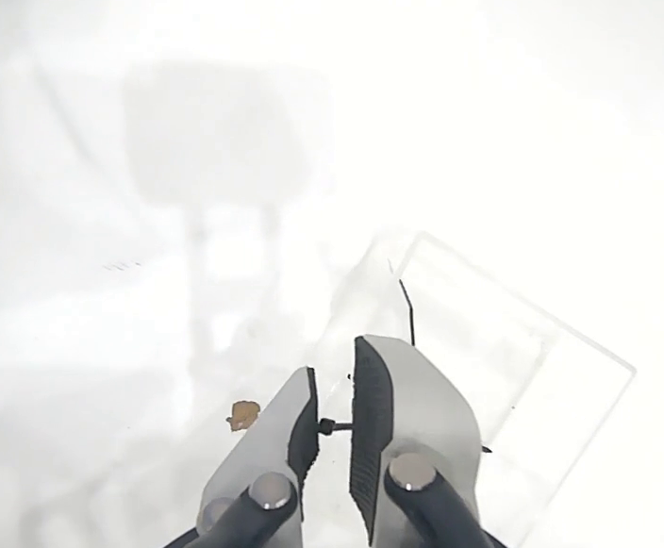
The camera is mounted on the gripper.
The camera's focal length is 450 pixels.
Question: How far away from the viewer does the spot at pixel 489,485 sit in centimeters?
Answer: 20.0 cm.

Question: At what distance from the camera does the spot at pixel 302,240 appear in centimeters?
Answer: 17.8 cm.

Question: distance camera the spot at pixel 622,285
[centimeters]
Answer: 20.2 cm.

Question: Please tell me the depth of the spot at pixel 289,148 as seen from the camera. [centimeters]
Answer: 17.4 cm.

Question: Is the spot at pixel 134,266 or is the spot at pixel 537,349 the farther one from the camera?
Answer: The spot at pixel 537,349.

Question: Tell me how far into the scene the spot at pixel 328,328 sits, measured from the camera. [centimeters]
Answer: 18.2 cm.

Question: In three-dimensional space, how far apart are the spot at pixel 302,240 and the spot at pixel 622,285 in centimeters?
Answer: 14.6 cm.

